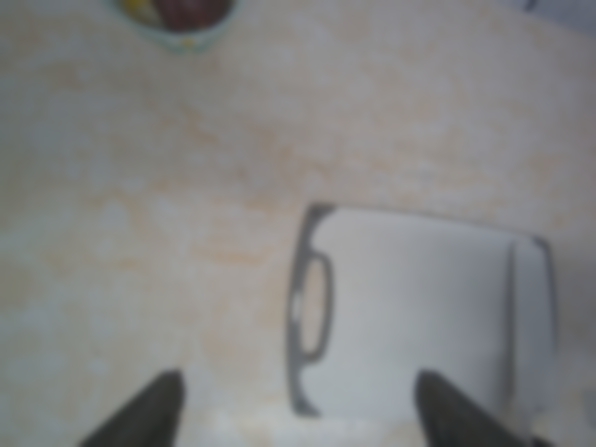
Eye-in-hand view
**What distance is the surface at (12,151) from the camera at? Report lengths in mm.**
199

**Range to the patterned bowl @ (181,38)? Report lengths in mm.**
198

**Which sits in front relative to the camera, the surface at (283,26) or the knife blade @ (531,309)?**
surface at (283,26)

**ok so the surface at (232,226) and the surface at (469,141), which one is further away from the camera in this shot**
surface at (469,141)

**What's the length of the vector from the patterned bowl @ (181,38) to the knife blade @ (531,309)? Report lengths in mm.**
466

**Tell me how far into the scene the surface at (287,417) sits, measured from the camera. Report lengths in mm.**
232

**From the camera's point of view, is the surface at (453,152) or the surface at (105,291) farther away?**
surface at (453,152)

